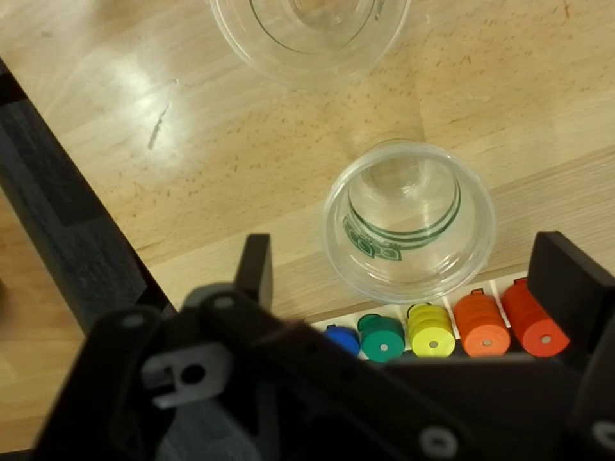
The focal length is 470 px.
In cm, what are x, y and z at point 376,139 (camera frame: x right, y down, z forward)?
(5.2, -6.9, 35.1)

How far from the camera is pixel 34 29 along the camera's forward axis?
13.50 inches

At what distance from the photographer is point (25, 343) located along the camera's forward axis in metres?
0.695

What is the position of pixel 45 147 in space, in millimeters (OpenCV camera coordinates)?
(-743, -236, 1367)

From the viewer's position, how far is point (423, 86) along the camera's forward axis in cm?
33.0

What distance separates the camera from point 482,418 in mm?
81

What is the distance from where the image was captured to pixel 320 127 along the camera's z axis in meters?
0.352

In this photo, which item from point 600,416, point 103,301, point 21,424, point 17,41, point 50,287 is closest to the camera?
point 600,416

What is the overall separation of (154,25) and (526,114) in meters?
0.273

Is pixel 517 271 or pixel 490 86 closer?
pixel 490 86

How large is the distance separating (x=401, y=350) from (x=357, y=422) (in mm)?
350

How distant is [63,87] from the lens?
35.9cm

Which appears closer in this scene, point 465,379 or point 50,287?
point 465,379

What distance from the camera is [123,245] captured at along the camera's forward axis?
148.0 centimetres

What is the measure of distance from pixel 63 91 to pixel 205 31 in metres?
0.121

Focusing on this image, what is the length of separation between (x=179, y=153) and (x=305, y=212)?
0.109m

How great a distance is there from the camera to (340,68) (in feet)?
1.086

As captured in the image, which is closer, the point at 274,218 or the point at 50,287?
the point at 274,218

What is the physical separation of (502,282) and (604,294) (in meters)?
0.282

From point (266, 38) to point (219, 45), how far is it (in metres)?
0.035

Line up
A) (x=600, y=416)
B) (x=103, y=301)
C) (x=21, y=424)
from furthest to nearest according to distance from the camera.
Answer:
(x=103, y=301), (x=21, y=424), (x=600, y=416)

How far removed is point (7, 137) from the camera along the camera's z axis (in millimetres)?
1369

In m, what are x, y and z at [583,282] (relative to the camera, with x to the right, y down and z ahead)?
(0.078, 0.015, 0.128)
